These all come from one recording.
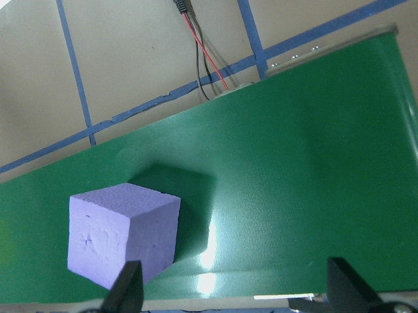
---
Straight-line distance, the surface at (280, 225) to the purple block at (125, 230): 0.107 metres.
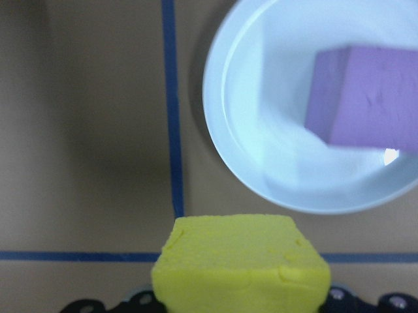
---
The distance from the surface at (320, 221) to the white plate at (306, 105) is 0.107 metres.
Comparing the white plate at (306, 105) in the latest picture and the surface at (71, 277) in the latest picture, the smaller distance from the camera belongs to the white plate at (306, 105) in the latest picture.
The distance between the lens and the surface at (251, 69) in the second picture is 0.240 metres.
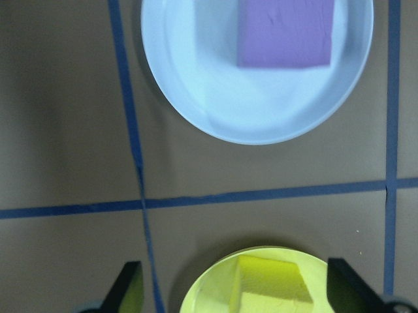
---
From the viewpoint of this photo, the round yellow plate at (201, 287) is 0.328 metres away.
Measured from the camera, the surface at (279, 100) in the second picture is 0.246 metres away.
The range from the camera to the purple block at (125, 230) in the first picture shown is 0.201 metres.
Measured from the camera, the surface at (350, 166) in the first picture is 0.191 metres away.
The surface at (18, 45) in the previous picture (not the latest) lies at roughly 0.245 metres from the camera.
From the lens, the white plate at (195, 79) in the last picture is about 0.283 metres away.
